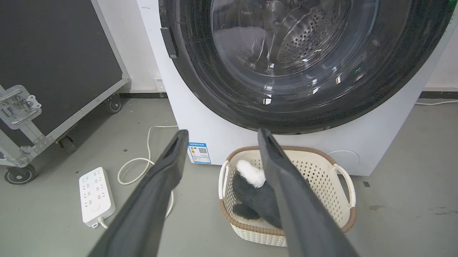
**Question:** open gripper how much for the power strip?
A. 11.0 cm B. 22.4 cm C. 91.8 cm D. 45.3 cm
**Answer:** A. 11.0 cm

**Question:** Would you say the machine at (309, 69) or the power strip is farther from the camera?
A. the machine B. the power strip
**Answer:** B. the power strip

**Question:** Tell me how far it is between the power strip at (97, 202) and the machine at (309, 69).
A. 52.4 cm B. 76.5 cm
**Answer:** B. 76.5 cm

